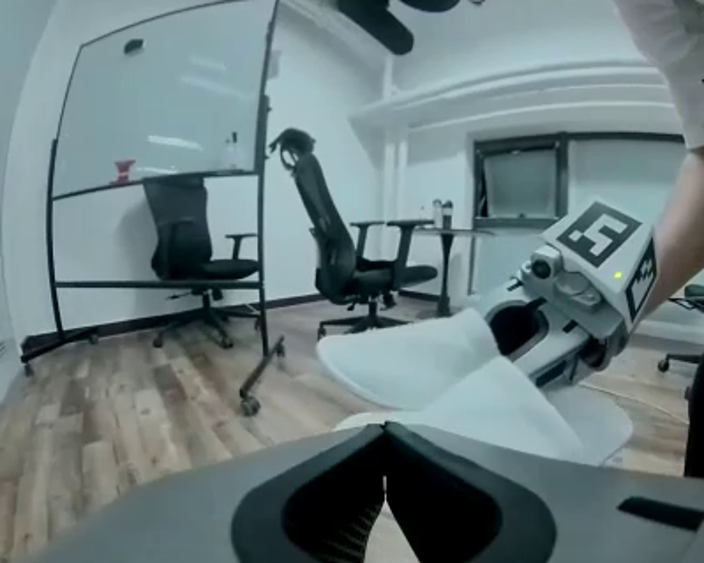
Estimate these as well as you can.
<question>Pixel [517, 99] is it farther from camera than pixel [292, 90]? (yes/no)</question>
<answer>no</answer>
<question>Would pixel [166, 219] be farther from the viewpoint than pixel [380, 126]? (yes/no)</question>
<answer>no</answer>
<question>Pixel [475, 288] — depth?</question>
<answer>8.9 feet</answer>
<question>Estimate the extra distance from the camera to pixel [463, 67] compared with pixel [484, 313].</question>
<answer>6.3 feet</answer>
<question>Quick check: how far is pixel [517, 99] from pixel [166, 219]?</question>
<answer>9.4 feet</answer>
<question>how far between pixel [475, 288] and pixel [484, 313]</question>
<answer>9.1 feet</answer>
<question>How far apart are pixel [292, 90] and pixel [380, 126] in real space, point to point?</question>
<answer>3.6 feet</answer>
